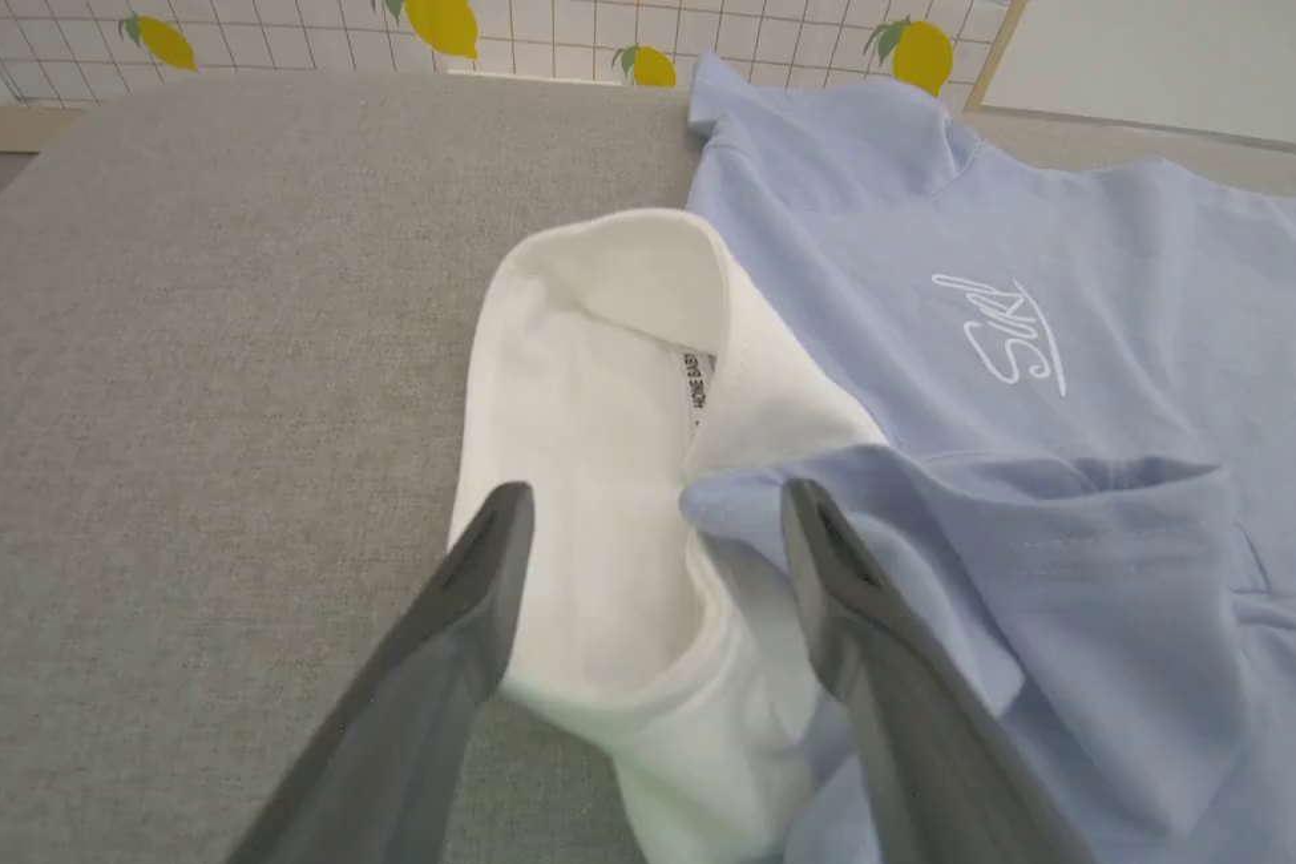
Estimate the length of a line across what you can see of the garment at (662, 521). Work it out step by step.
Physical size: about 14.7 cm
Endpoints: (629, 816), (697, 218)
Size in pixels = sqrt((697 - 629)^2 + (816 - 218)^2) = 602 px
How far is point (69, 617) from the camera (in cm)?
15.8
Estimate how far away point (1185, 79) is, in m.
0.970
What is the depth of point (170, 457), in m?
0.186
